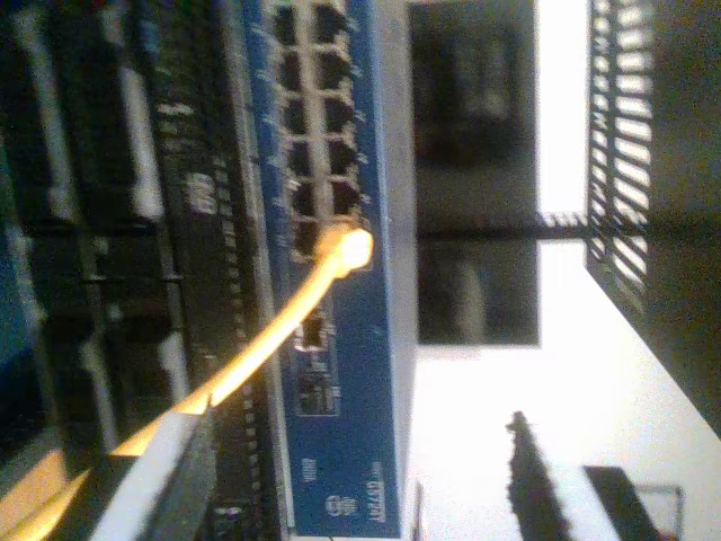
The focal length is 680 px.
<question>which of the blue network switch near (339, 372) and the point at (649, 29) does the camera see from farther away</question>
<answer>The point at (649, 29)</answer>
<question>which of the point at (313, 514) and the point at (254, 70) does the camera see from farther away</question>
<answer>The point at (313, 514)</answer>
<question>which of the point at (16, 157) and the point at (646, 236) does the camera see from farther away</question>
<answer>The point at (646, 236)</answer>
